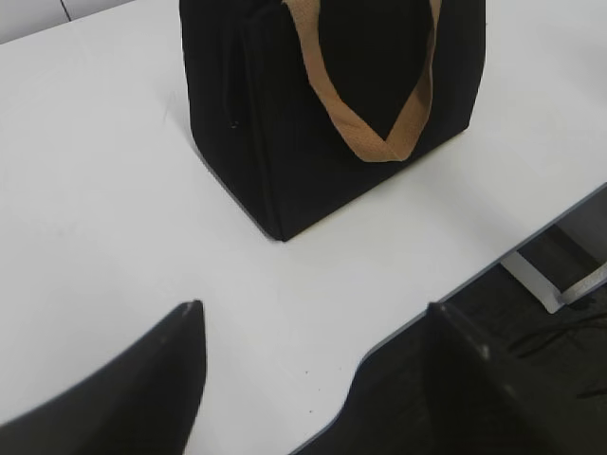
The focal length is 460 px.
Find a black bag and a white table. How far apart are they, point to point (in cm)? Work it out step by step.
Black bag: at (285, 142), depth ≈ 33.8 cm
White table: at (105, 218), depth ≈ 41.0 cm
Difference across the image ≈ 17.0 cm
Depth difference = 41.0 - 33.8 = 7.2 cm
Total distance = √(difference across the image² + depth difference²) = √(17.0² + 7.2²) = 18.5 cm
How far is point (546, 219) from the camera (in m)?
0.416
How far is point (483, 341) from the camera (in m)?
0.095
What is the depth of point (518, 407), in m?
0.074
